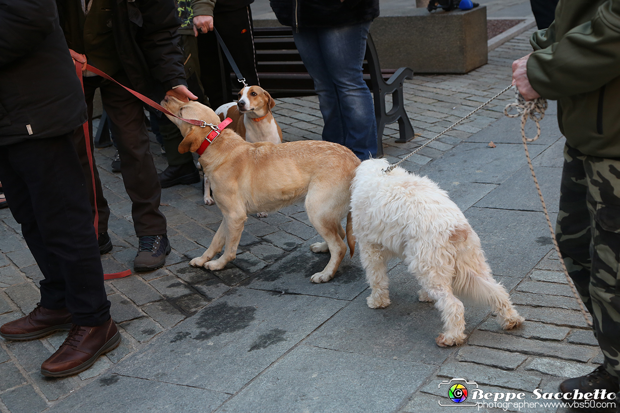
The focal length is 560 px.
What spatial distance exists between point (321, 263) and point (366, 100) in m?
1.89

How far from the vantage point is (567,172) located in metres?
2.23

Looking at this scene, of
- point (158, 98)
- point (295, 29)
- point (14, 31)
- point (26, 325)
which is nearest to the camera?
point (14, 31)

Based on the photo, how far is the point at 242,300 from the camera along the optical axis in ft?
11.6

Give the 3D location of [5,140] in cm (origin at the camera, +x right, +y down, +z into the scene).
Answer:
(-146, -32, 266)

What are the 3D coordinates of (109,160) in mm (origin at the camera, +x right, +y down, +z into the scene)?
(-2331, -530, 6473)

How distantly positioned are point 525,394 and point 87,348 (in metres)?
2.16

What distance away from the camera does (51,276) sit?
3.13 metres

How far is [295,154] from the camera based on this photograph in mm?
3777

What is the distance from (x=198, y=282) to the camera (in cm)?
381

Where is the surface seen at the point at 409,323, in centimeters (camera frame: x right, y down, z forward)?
(54, 63, 301)

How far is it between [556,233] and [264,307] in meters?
1.78

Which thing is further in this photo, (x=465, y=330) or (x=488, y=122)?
(x=488, y=122)

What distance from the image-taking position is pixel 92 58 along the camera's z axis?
384cm

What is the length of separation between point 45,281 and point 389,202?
6.58ft

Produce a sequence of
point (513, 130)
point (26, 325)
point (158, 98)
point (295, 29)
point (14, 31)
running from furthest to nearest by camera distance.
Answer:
1. point (513, 130)
2. point (295, 29)
3. point (158, 98)
4. point (26, 325)
5. point (14, 31)

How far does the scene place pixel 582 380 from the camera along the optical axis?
2.21 meters

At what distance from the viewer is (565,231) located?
7.46 ft

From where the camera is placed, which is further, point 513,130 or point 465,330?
point 513,130

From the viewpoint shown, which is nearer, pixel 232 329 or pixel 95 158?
pixel 232 329

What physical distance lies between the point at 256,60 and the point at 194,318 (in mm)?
4216

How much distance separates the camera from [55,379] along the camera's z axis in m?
2.86

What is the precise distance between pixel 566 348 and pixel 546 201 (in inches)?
77.2
